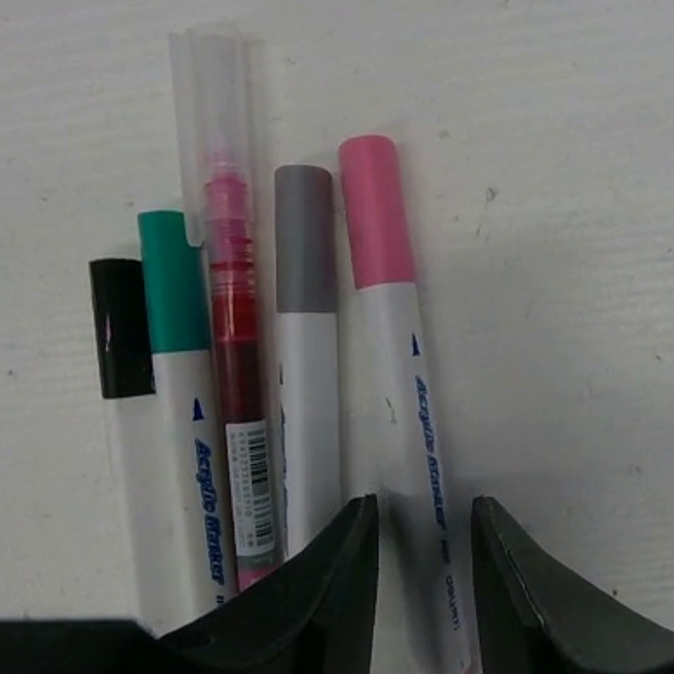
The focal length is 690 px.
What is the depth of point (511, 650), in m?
0.080
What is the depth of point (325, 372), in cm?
15.0
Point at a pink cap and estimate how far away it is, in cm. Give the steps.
Pixel: (374, 216)
Endpoints: (365, 135), (385, 281)
Size in the image = √((385 - 365)² + (281 - 135)²) = 147 px
True size ≈ 3.0 cm
Depth = focal length × true size / size in the image = 690 × 3.0 / 147 = 14.1 cm
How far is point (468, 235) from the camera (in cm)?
14.7
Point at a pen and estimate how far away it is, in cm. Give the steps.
Pixel: (412, 480)
Endpoints: (379, 425), (433, 417)
Size in the image = √((433 - 379)² + (425 - 417)²) = 55 px
True size ≈ 1.1 cm
Depth = focal length × true size / size in the image = 690 × 1.1 / 55 = 13.8 cm
